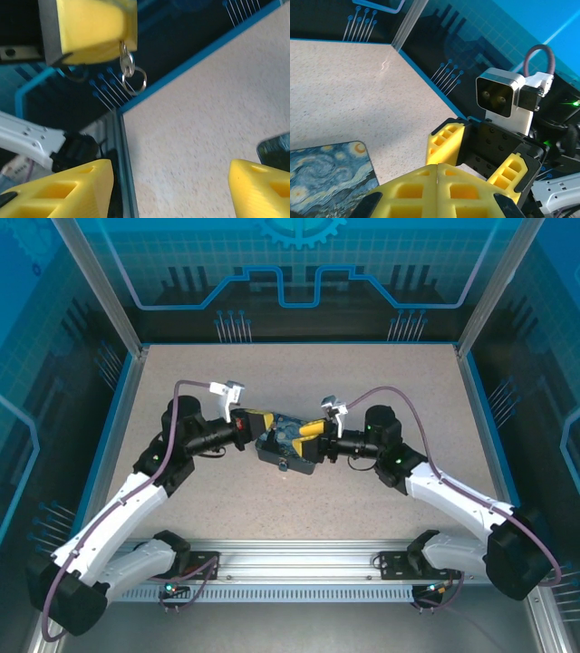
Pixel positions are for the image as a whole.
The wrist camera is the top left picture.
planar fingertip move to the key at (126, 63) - Left 2.5 centimetres, up 3.4 centimetres.
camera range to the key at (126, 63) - 12.1 centimetres.
